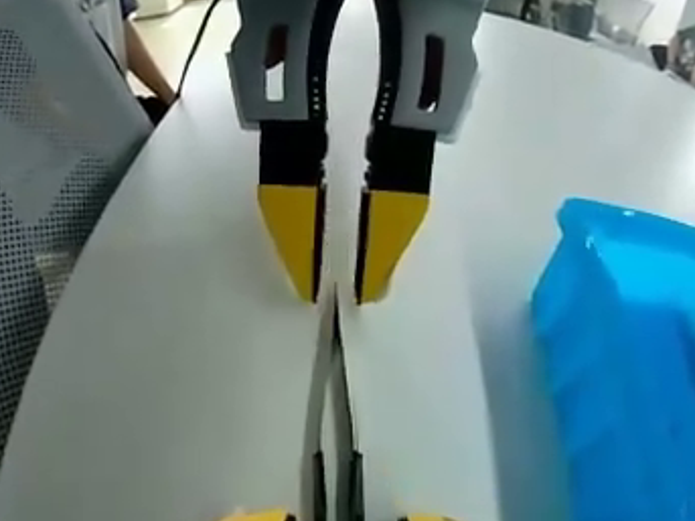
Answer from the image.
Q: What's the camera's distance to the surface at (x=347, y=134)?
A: 10.7 in
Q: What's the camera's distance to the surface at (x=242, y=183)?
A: 9.0 in
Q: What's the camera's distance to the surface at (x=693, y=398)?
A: 5.8 in
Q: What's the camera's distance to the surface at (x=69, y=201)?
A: 8.5 in
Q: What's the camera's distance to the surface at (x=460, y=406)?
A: 5.7 in
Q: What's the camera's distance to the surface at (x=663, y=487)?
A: 3.1 in
